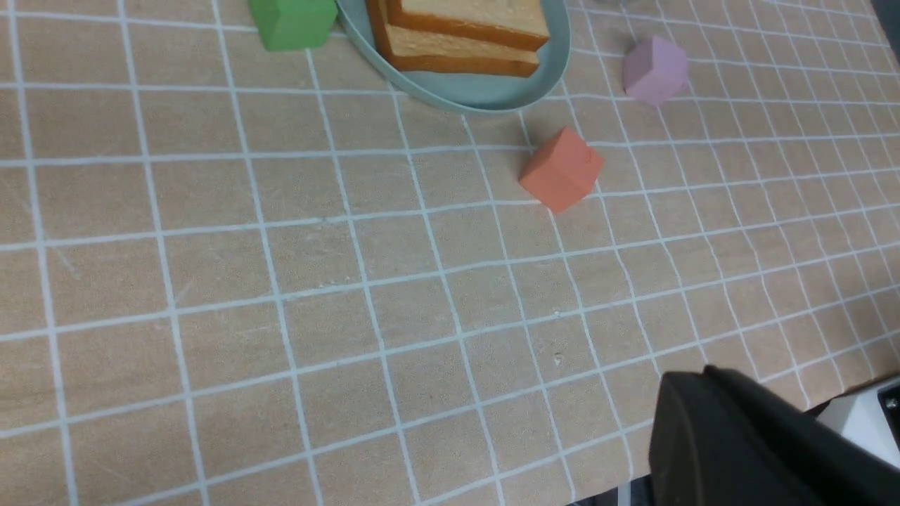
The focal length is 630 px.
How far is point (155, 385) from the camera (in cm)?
28.1
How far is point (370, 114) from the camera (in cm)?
38.2
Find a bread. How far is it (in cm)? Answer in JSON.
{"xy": [501, 22], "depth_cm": 40.3}
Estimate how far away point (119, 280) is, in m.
0.288
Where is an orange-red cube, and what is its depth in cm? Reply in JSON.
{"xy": [560, 173], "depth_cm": 39.7}
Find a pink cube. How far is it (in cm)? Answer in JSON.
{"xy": [654, 74], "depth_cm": 48.0}
